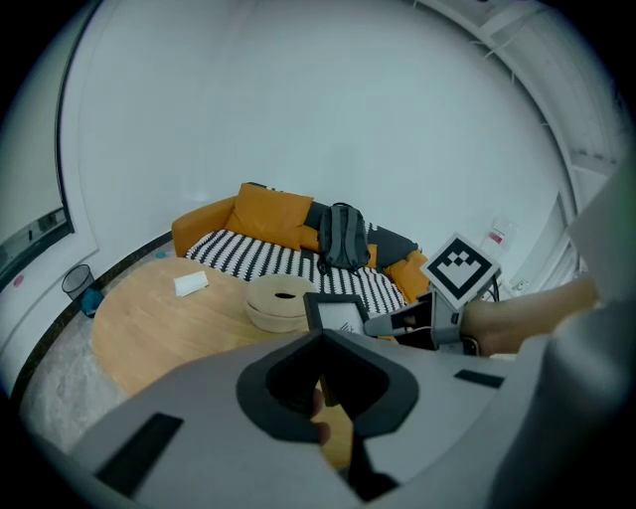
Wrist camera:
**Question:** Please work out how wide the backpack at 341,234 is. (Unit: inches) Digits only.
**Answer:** 13.2

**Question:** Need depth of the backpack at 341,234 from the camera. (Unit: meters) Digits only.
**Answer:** 0.998

